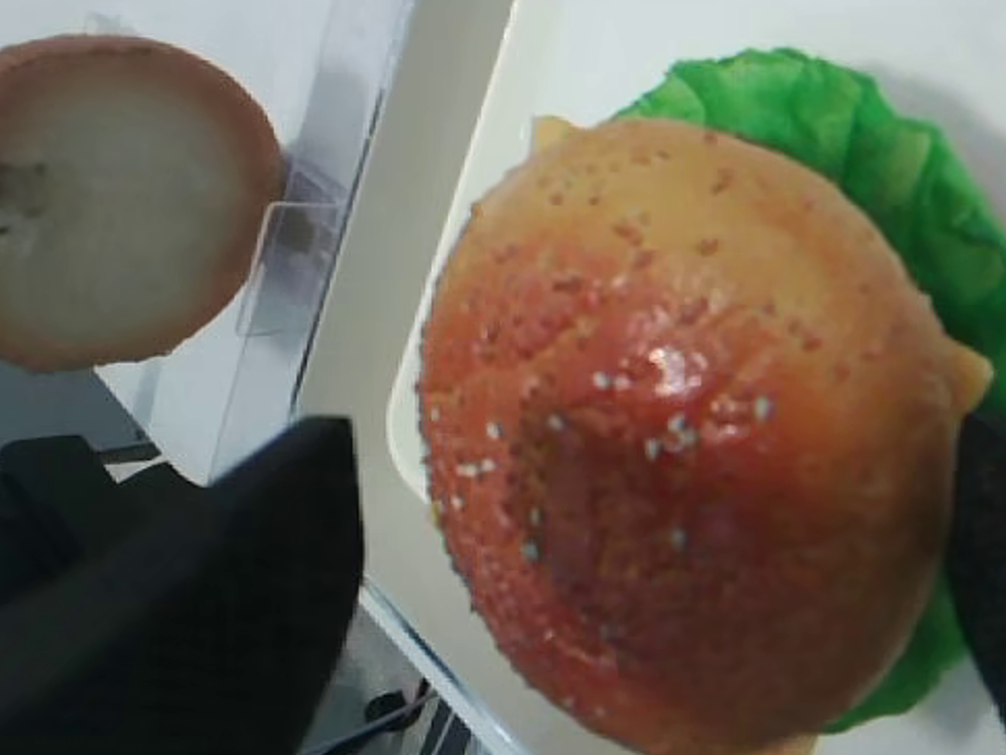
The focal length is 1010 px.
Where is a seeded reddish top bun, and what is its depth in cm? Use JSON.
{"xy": [695, 388], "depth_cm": 12.3}
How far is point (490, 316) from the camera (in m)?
0.141
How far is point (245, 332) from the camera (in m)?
0.325
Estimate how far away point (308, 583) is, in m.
0.105
